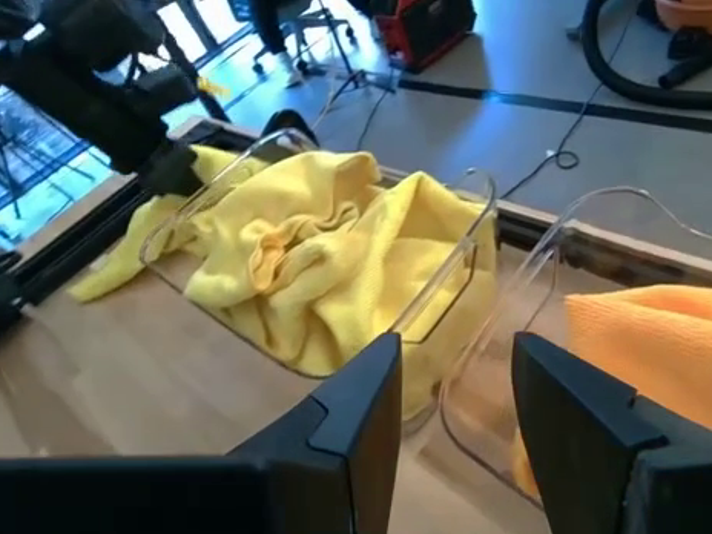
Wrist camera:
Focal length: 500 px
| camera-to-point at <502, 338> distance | 35.0 centimeters |
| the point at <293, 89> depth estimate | 302.7 centimeters |
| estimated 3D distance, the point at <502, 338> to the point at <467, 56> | 252.4 centimeters |
